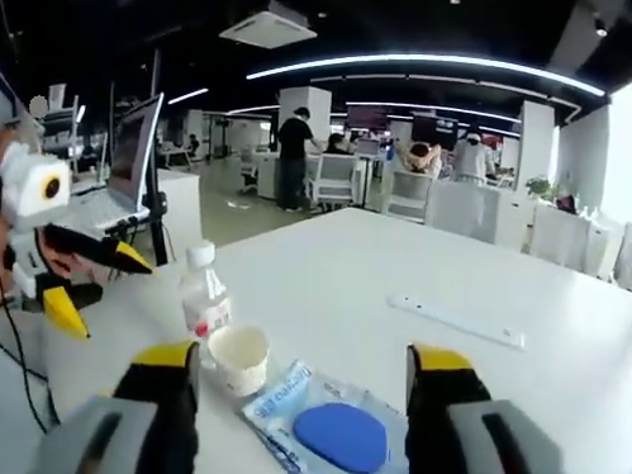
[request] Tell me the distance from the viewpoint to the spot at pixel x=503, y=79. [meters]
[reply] The depth is 3.31 m.
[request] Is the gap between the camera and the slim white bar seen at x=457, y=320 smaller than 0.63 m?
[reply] Yep
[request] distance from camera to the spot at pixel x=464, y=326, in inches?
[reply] I'd estimate 17 in.
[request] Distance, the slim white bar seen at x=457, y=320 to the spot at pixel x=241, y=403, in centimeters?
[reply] Just about 40 cm.
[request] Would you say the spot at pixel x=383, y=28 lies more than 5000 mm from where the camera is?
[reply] Nope
